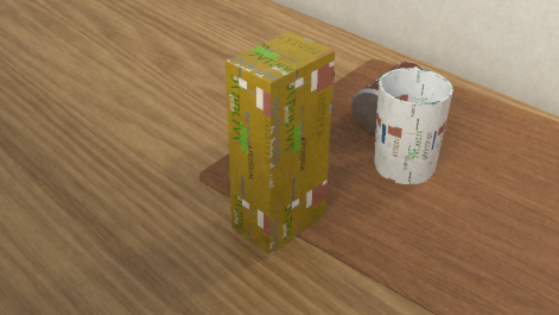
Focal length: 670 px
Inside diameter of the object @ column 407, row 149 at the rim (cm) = 8.4
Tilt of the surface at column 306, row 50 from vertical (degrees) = 90
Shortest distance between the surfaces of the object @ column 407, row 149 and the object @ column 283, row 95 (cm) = 10.7
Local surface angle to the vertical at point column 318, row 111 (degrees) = 0
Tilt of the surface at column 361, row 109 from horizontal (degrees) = 90
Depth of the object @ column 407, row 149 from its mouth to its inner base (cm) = 11.7
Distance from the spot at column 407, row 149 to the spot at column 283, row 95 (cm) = 24.4
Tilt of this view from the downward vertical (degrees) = 54
